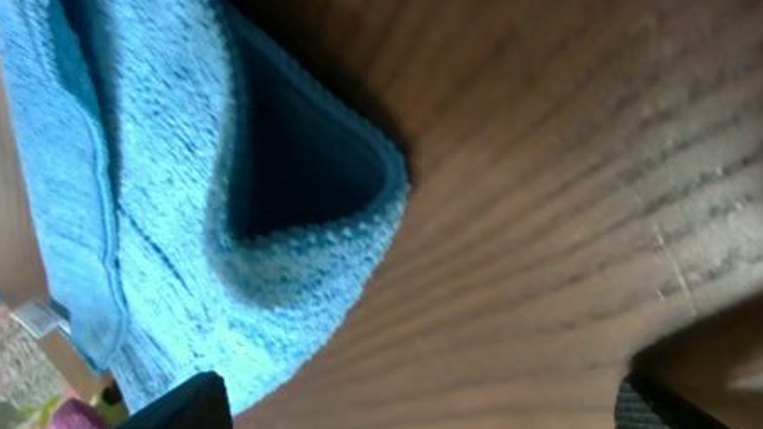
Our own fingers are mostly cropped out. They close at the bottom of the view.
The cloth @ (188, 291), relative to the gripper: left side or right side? That's left.
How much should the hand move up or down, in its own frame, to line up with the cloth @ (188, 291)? It's 0.032 m down.
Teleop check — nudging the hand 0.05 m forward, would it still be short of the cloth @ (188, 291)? yes
